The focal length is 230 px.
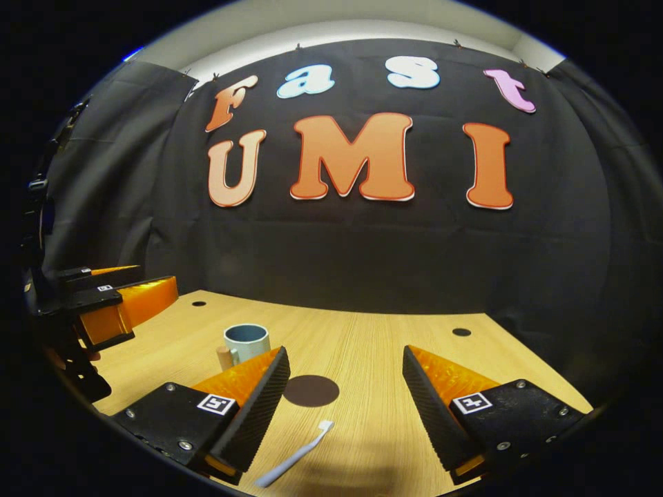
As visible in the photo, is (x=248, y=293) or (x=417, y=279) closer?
(x=417, y=279)

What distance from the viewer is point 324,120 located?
1.854 ft

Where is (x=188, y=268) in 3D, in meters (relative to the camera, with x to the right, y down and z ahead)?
(-0.600, 0.091, 0.787)

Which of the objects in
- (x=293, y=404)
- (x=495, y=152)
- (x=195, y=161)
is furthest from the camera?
(x=195, y=161)

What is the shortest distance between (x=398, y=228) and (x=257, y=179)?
1.557 ft

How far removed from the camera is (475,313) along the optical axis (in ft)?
1.80

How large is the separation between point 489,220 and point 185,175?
3.655 feet

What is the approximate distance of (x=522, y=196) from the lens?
1.428ft

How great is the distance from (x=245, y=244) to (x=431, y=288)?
0.61m

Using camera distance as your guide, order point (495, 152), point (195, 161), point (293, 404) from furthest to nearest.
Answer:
point (195, 161) → point (495, 152) → point (293, 404)

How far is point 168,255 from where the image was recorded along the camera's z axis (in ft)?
2.55

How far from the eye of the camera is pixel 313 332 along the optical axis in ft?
1.68

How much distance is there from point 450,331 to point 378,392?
0.29m

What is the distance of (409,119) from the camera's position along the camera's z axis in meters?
0.50

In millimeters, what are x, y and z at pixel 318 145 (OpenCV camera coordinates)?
(-43, -344, 586)

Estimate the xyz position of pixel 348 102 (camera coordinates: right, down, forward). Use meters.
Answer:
(0.043, -0.510, 0.539)

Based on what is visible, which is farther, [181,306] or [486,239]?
[181,306]

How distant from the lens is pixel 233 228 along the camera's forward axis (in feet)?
2.37

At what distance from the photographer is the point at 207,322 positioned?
522 millimetres

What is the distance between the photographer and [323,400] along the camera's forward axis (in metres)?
0.26

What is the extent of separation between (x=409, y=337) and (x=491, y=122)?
728 millimetres

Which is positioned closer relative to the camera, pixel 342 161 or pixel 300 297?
pixel 342 161

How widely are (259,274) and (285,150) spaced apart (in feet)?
1.54
